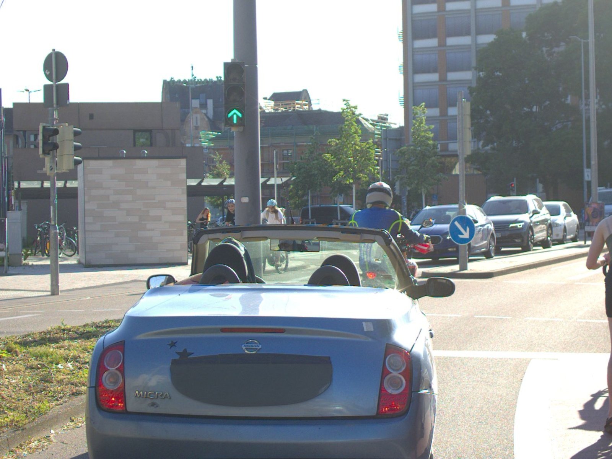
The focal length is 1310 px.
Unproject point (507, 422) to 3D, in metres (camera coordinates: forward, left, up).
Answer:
(9.34, -1.43, -1.36)

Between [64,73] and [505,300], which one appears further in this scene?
[64,73]

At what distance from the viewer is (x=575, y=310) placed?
18.8 meters

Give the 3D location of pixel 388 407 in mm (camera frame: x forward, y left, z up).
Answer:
(5800, -365, -782)

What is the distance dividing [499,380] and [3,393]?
4372 mm

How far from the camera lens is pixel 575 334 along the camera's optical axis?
15511 millimetres

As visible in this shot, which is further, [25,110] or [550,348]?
[25,110]

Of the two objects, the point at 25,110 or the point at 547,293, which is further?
the point at 25,110

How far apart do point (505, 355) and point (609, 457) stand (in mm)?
5392

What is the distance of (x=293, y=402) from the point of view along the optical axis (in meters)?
5.76

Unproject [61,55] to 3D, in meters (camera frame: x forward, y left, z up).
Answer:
(24.70, 4.63, 3.27)

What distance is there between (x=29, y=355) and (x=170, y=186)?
2305 cm

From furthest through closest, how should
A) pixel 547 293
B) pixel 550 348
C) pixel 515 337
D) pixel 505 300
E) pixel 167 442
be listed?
pixel 547 293 → pixel 505 300 → pixel 515 337 → pixel 550 348 → pixel 167 442

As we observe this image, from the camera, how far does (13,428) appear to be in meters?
8.16

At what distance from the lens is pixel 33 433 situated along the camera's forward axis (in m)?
8.23

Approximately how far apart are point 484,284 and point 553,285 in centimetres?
123

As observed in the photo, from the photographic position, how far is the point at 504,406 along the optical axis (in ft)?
33.3

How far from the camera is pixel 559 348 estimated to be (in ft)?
46.3

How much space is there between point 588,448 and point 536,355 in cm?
515

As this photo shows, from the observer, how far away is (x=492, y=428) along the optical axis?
903 cm

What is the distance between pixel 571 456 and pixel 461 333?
24.4 ft

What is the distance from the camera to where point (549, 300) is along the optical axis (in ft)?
67.0

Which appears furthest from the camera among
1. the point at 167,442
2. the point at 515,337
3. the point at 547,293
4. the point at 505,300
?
the point at 547,293
